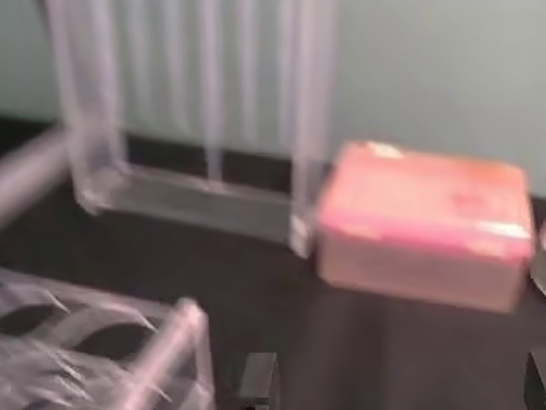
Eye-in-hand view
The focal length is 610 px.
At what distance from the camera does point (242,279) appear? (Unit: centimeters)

It's about 36.2 centimeters away.

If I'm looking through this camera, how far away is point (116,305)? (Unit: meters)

Its depth is about 0.346 meters.

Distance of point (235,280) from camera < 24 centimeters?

no

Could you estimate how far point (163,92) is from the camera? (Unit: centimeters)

I'd estimate 84.3 centimeters.

